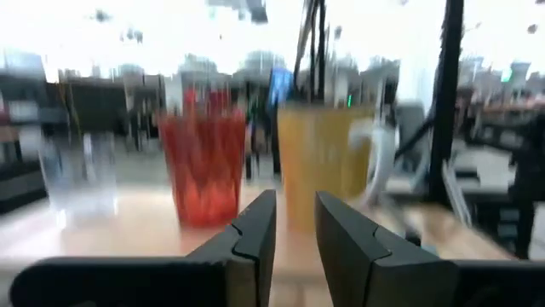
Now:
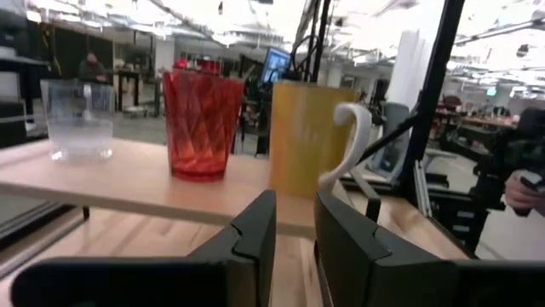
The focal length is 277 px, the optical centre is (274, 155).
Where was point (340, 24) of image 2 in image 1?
[338, 33]
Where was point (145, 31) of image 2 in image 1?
[152, 75]
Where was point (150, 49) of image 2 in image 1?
[159, 89]
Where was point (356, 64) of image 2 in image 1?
[360, 72]
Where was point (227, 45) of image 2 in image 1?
[231, 75]
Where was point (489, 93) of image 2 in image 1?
[503, 79]
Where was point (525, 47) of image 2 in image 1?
[533, 27]
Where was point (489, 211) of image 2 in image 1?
[536, 206]
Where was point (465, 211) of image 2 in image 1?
[508, 210]
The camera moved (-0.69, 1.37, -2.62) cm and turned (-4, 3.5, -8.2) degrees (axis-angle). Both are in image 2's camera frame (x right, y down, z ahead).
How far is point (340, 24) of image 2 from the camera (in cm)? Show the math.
In image 1: (338, 33)
Lens distortion: small
Without the rotation = (338, 33) rotated by (4, -3.5, 8.2) degrees = (341, 21)
Parallax in y = 21 − 24 = -3 px, too small to triangulate
Estimated depth ≈ 459.4 cm
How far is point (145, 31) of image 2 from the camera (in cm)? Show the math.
In image 1: (152, 75)
Lens distortion: small
Without the rotation = (152, 75) rotated by (4, -3.5, 8.2) degrees = (143, 32)
Parallax in x = 143 − 145 = -2 px, too small to triangulate
Estimated depth ≈ 486.8 cm
